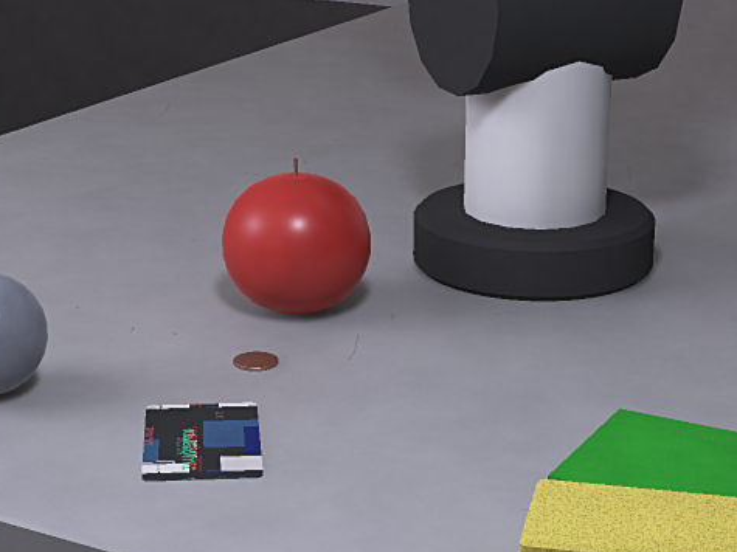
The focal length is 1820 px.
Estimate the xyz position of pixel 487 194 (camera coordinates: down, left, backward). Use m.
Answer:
(-0.047, -0.069, -1.059)

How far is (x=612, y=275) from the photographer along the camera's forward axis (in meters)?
1.043

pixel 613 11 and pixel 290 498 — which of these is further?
pixel 613 11

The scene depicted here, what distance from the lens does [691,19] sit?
1.867m

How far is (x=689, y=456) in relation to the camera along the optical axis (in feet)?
2.721

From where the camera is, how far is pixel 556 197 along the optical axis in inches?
41.27

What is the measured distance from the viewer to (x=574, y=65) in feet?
3.365

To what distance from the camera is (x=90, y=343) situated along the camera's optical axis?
97.1 cm

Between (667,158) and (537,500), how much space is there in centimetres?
64.7

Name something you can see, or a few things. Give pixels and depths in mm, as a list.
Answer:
- sponge (644, 549): 696 mm
- card (202, 442): 846 mm
- tile (677, 458): 828 mm
- coin (255, 362): 941 mm

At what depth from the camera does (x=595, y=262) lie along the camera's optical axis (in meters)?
1.034

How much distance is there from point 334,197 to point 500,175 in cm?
11.3

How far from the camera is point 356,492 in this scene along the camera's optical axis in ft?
2.620

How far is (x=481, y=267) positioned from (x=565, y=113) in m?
0.099

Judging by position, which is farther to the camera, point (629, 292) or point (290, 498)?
point (629, 292)

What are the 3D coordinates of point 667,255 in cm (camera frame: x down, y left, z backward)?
(-1.3, -18.4, -112.2)

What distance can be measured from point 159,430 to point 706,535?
277mm
